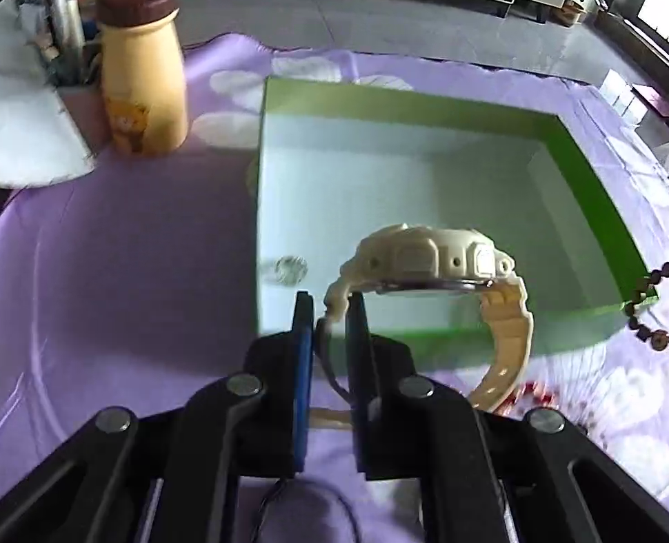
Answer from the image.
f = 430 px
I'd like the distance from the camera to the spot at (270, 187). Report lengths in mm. about 330 mm
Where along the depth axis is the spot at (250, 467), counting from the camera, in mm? about 75 mm
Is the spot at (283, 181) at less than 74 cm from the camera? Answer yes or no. yes
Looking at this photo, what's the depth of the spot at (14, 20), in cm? about 23.8 cm
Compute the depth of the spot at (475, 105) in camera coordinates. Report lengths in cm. about 32.9 cm
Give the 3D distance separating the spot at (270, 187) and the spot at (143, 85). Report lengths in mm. about 128 mm
